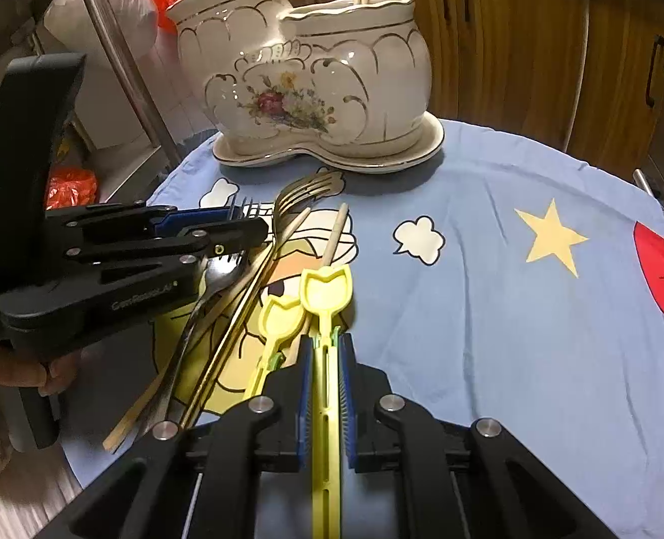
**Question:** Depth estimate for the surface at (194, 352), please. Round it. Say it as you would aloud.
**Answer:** Fifteen centimetres

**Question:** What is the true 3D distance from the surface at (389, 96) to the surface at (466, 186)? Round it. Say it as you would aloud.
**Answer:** Eight centimetres

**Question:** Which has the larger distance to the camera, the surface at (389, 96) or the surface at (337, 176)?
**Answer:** The surface at (337, 176)

